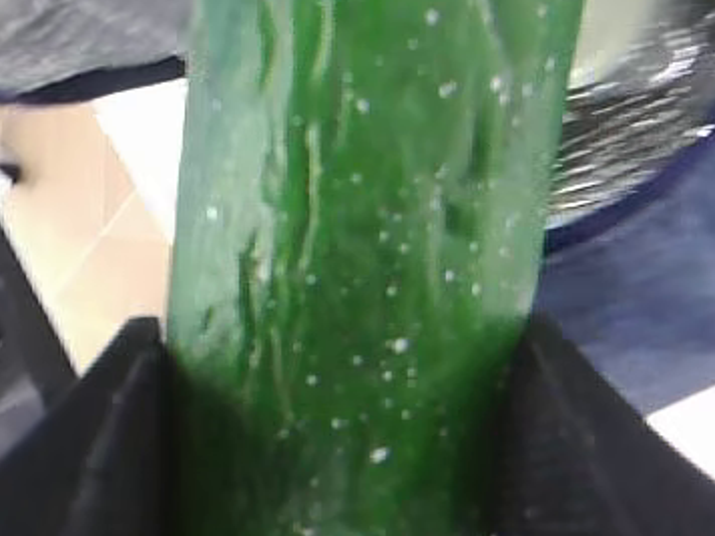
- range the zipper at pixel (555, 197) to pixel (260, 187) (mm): Not in frame
- cucumber (x, y): (398, 89)
